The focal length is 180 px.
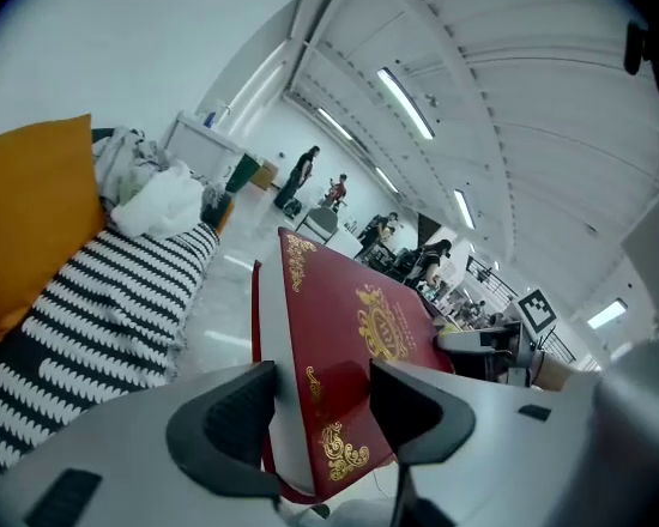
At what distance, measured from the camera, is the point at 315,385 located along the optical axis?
7.5 cm

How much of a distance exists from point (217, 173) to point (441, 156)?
3572 millimetres

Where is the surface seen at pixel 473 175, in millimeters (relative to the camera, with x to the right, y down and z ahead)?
(2453, -1518, 2484)

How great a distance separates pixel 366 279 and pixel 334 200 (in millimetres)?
4811

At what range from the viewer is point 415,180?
4.476 m

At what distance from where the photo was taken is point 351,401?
87 millimetres

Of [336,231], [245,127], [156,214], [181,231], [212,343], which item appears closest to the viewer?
[156,214]

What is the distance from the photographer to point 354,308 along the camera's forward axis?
0.375 feet

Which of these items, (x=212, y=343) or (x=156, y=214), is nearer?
(x=156, y=214)

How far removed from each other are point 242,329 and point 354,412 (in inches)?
41.79

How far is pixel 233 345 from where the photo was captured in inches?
32.65

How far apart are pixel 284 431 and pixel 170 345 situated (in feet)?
1.674

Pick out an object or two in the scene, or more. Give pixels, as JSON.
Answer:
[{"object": "black-and-white zigzag seat", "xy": [95, 317]}]

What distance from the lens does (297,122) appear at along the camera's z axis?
436.1cm

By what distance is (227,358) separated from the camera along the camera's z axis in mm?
748

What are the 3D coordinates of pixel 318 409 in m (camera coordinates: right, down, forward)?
(-0.005, 0.069, 0.071)

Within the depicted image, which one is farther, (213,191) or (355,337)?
(213,191)

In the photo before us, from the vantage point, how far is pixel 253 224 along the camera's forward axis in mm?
2247
